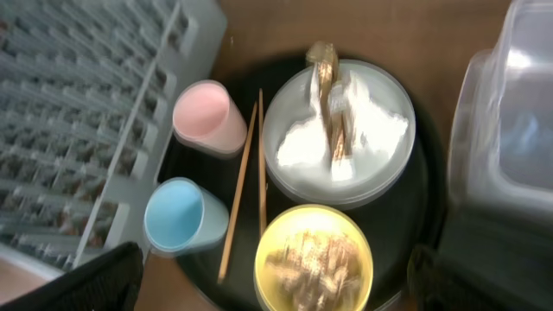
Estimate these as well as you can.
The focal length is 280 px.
If the photo were a map with north at the top, would the pink cup at (208, 120) be south of the light blue cup at (187, 214)? no
If someone wants to set a spoon beside the pink cup at (208, 120) on the same side as the gripper, which side, right or left, in the camera's view should they use? right
Which direction, right or left, in the camera's frame, would you tell someone to slide the light blue cup at (187, 214) so it sits level with the gripper side to side? right
